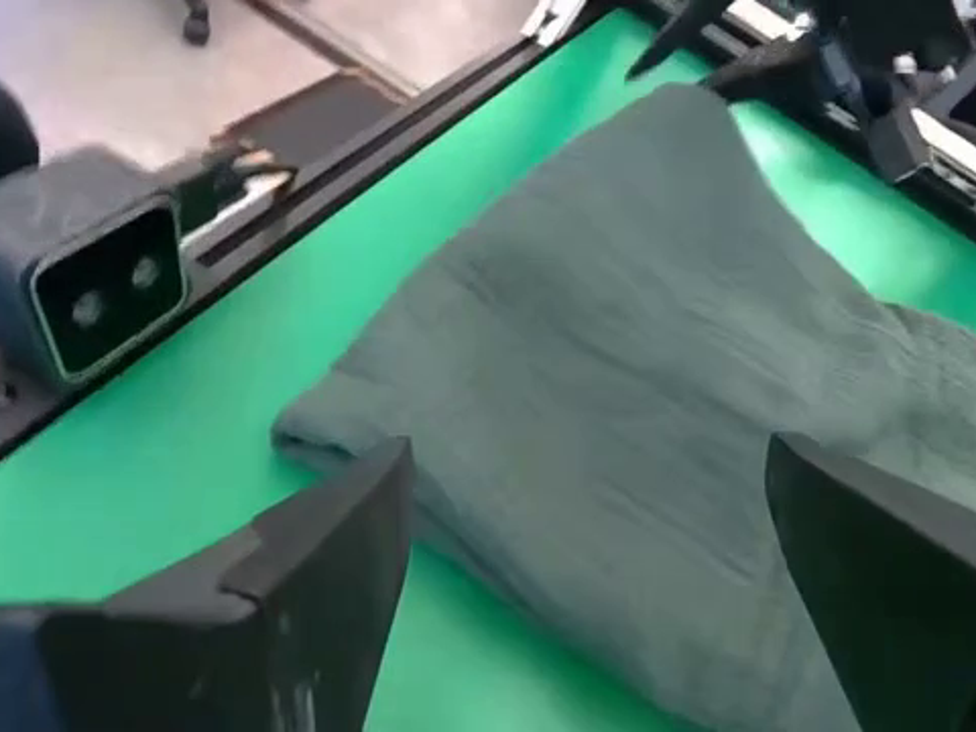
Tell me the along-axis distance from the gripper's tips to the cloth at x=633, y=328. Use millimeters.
124 millimeters
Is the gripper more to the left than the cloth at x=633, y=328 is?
Yes
